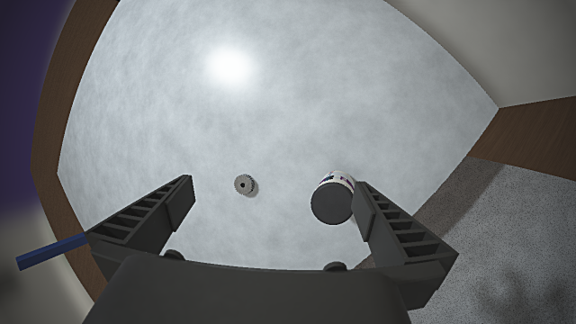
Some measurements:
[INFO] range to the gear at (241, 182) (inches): 19
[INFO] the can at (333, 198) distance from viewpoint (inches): 13
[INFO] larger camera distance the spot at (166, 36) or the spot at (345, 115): spot at (166, 36)
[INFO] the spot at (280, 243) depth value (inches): 19
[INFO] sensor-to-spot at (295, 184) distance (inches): 18
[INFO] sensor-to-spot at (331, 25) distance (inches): 16
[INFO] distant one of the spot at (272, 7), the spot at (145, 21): spot at (145, 21)
